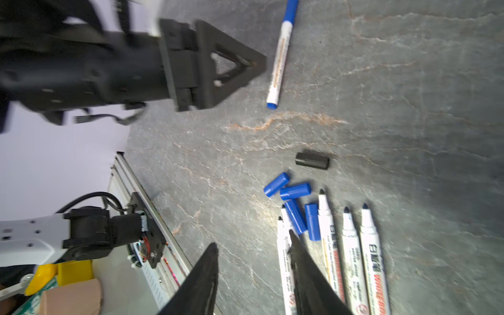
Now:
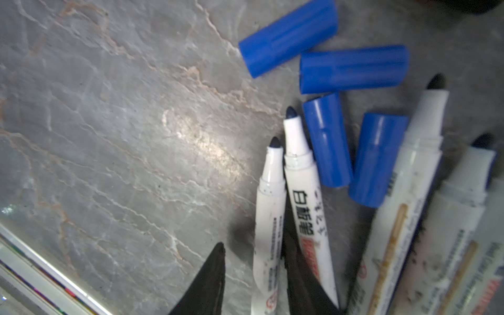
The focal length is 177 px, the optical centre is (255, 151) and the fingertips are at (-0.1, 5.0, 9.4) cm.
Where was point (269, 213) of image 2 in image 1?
[281, 248]
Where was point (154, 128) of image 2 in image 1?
[243, 217]
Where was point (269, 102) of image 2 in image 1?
[278, 203]
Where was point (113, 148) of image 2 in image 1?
[230, 227]
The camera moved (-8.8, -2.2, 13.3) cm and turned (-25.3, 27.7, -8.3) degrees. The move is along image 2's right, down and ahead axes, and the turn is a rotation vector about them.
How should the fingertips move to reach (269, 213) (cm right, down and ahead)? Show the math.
Match in image 1: (281, 248)
Lens distortion: small
Corrected for the turn = (281, 248) rotated by (25.3, -27.7, 8.3) degrees = (186, 160)
Shift in x = 186 − 269 = -83 px
Pixels from centre = 186 − 255 = -69 px
Depth = (focal length × move right − pixels from centre × move ahead) / shift = (177 × (-8.8) − (-69) × 13.3) / (-83) = (-1557.6 − (-917.7)) / (-83) = -639.9 / (-83) = 7.7 cm
Right of the camera ≈ 0.6 cm
Down from the camera ≈ 2.5 cm
Offset = (right, down, depth) − fingertips = (0.6, 2.5, 7.7) − (-0.1, 5.0, 9.4) = (0.7, -2.5, -1.7) cm
Between the fingers? no
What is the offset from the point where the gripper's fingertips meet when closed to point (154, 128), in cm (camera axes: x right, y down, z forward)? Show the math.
Match in image 1: (243, 217)
Lens distortion: small, but non-square pixels can throw off triangulation
Depth by eye ≈ 9.3 cm
Right of the camera = (x − centre x) × depth / focal length = (154 − 255) × 9.3 / 177 = -5.3 cm
Down from the camera = (y − centre y) × depth / focal length = (128 − 151) × 9.3 / 177 = -1.2 cm
Offset = (right, down, depth) − fingertips = (-5.3, -1.2, 9.3) − (-0.1, 5.0, 9.4) = (-5.2, -6.2, -0.1) cm
Between the fingers? no
